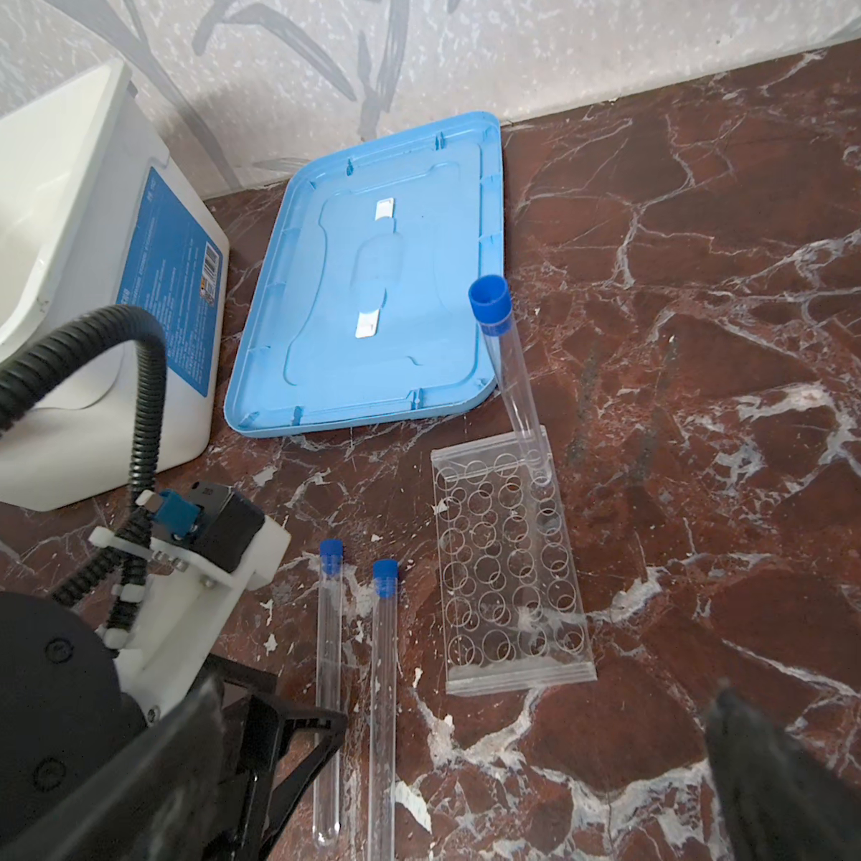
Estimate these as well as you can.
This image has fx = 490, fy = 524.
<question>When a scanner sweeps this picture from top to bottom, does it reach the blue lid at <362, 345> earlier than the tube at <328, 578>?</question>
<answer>yes</answer>
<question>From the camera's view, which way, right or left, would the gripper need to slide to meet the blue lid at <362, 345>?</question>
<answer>left</answer>
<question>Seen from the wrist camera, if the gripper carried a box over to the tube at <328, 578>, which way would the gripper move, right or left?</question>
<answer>left</answer>
